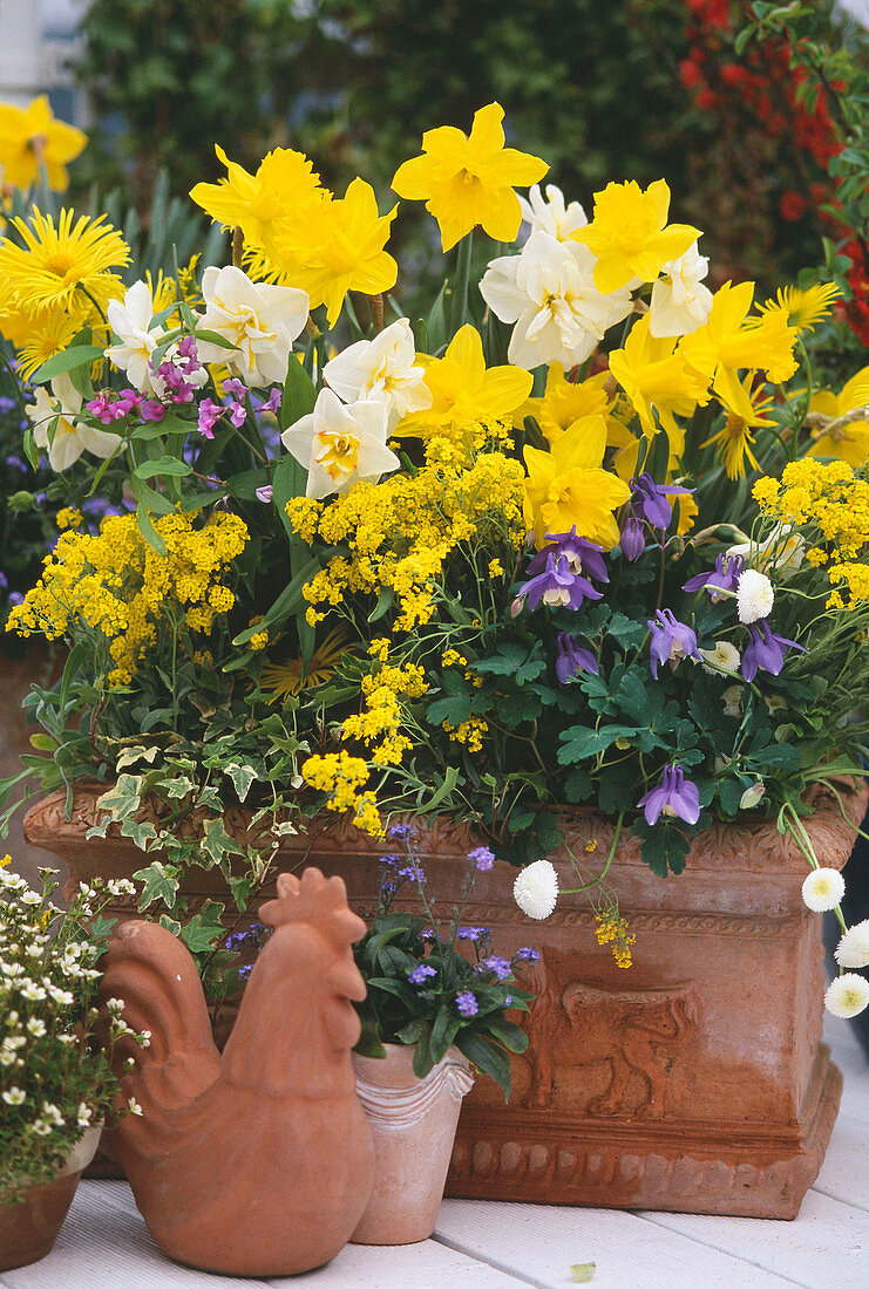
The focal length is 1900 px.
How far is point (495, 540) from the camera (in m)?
1.12
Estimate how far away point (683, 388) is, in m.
1.11
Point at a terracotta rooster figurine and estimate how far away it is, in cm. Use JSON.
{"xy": [249, 1100], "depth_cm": 97.2}
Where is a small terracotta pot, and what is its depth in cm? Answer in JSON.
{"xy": [407, 1139], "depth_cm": 102.8}
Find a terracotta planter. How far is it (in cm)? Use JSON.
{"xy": [619, 1036], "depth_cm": 110.0}
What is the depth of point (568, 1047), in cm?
110.3
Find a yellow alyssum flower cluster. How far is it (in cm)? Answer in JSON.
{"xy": [133, 584], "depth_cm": 114.8}
